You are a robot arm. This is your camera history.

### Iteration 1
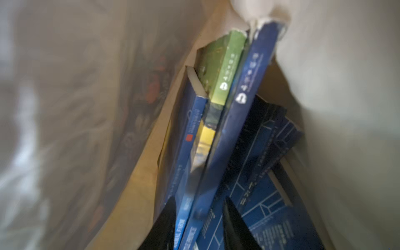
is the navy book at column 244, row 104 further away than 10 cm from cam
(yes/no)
no
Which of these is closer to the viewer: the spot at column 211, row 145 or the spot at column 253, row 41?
the spot at column 253, row 41

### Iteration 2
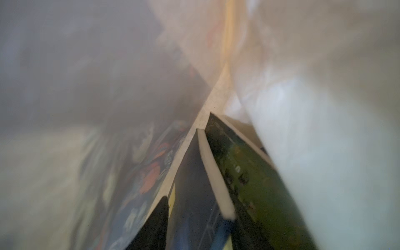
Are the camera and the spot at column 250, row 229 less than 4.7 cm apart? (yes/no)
no
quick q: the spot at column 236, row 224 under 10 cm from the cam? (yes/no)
yes

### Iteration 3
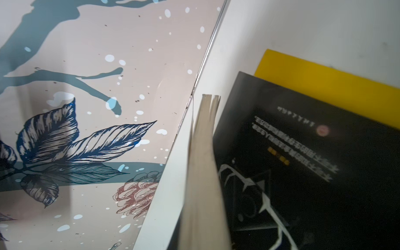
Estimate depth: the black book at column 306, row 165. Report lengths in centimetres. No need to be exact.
approx. 9 cm
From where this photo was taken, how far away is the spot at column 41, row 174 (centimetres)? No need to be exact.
approx. 34 cm
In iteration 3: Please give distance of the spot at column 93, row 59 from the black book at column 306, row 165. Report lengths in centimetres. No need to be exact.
approx. 33 cm

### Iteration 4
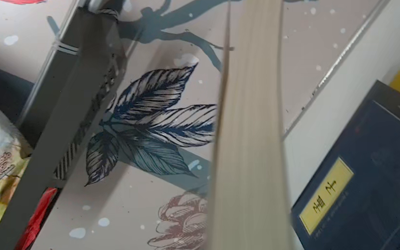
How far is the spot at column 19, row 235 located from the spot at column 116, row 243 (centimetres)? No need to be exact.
approx. 29 cm
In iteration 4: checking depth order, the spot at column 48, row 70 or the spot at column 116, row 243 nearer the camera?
the spot at column 48, row 70
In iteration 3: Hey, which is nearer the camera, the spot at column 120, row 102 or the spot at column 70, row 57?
the spot at column 70, row 57
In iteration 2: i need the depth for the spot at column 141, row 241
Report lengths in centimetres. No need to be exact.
approx. 6 cm
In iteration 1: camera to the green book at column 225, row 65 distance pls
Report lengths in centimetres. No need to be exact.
approx. 7 cm
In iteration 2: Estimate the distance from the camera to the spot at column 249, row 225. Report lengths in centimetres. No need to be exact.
approx. 7 cm
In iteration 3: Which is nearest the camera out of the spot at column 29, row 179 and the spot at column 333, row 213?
the spot at column 333, row 213
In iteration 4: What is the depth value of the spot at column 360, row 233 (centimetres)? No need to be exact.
approx. 35 cm
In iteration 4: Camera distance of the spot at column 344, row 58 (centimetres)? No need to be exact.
approx. 55 cm
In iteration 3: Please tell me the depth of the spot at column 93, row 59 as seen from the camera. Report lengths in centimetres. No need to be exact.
approx. 25 cm
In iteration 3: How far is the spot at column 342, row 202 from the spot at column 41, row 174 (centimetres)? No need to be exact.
approx. 52 cm
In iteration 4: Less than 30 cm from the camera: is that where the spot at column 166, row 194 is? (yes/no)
no
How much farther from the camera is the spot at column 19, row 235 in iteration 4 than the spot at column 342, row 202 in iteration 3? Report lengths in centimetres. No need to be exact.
47 cm
